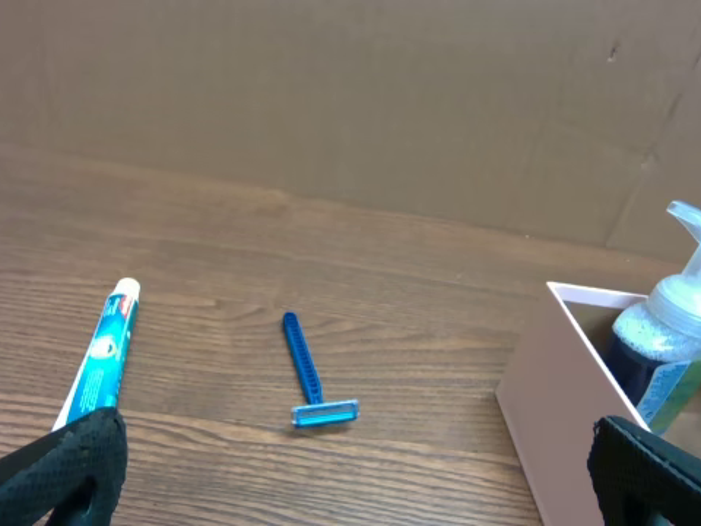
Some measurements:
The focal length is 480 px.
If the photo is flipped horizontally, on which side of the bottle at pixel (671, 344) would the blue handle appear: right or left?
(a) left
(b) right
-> b
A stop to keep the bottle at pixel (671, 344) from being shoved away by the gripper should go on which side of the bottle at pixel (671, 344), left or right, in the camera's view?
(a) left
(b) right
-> b
